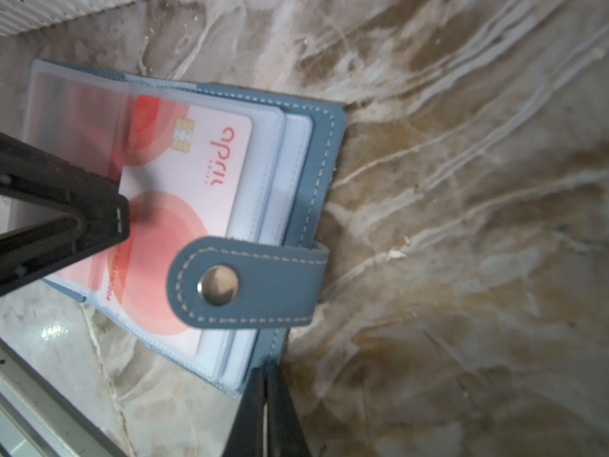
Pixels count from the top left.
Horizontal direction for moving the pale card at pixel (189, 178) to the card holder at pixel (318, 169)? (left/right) right
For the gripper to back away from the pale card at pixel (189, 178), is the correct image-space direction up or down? down
